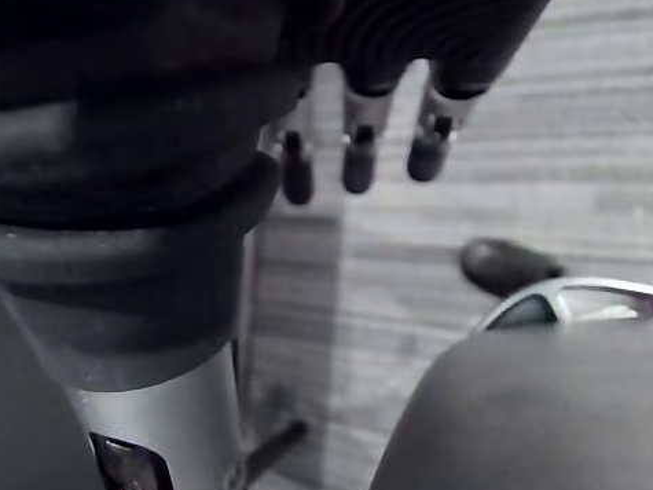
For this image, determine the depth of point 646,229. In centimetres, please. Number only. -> 46.3
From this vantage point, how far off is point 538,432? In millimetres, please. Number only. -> 83
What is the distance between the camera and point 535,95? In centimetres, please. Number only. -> 49.6
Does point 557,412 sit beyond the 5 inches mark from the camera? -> No.
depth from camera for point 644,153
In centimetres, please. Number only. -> 46.0
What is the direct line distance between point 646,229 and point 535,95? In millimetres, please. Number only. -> 199
